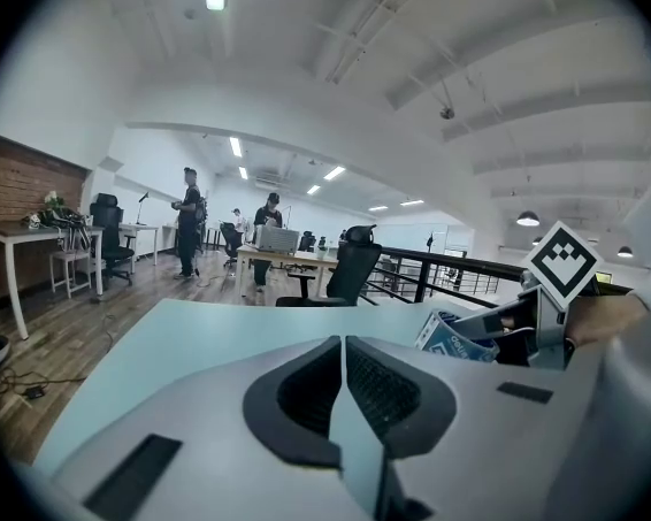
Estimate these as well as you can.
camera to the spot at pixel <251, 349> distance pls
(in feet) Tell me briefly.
It's roughly 0.9 ft from the lens.
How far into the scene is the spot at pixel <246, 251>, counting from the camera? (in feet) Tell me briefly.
Estimated at 5.2 ft.
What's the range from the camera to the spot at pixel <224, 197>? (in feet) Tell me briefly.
Around 16.2 ft.
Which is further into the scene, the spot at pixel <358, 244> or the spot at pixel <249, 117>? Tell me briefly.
The spot at pixel <249, 117> is deeper.
